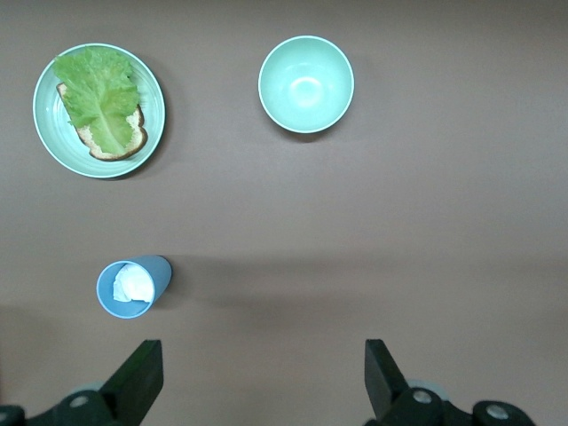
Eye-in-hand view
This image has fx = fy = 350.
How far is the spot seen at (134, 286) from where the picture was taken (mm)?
503
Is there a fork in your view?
No, there is no fork in view.
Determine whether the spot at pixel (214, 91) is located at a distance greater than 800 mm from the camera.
Nope.
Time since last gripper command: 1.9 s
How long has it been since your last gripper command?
1.9 seconds.
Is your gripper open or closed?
It's open.
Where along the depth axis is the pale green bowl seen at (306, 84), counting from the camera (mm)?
531
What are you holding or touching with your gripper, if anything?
Nothing.
